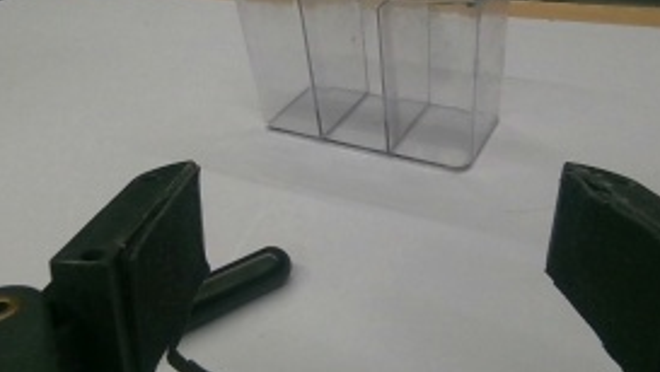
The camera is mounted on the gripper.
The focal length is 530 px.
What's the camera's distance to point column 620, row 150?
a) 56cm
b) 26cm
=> b
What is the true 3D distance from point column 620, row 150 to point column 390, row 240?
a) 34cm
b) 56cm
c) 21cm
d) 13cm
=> d
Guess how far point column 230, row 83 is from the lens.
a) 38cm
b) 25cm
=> a
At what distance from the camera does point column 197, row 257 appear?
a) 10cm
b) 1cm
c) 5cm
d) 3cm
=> a
